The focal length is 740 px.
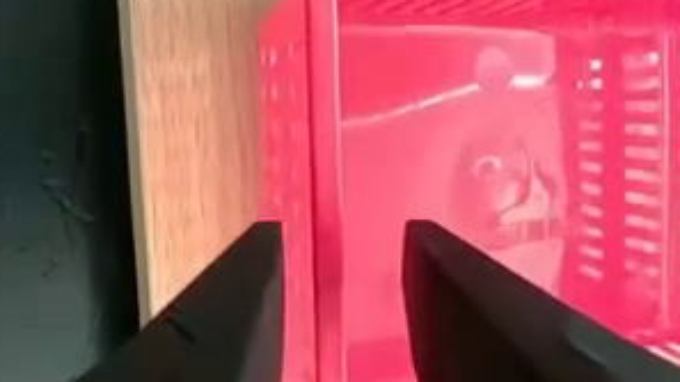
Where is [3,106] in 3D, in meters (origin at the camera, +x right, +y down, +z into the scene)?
(-0.087, -0.022, 0.185)

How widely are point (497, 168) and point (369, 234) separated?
0.145ft

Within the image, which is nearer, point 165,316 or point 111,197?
point 165,316

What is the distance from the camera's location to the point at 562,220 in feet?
0.74

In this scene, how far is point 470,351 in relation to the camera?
8.2 centimetres

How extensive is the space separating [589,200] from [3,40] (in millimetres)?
171

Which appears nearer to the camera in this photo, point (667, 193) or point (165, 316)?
point (165, 316)

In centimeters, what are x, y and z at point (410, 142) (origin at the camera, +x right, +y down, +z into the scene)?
(1.8, -1.3, 20.0)

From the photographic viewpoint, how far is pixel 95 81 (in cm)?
19.5

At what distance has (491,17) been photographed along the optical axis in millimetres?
193

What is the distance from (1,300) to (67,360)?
0.078ft

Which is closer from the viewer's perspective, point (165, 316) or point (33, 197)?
point (165, 316)

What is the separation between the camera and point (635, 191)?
0.22 m

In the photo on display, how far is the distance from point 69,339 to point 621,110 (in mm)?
168

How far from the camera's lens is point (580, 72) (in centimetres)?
22.1

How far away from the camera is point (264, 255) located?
92 millimetres

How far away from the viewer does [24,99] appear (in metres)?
0.19

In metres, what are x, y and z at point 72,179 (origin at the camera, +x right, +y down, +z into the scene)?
(-0.072, -0.003, 0.194)

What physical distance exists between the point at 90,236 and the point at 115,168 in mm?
20

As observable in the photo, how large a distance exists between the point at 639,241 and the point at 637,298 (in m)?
0.02

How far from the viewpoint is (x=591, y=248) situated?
0.23 metres
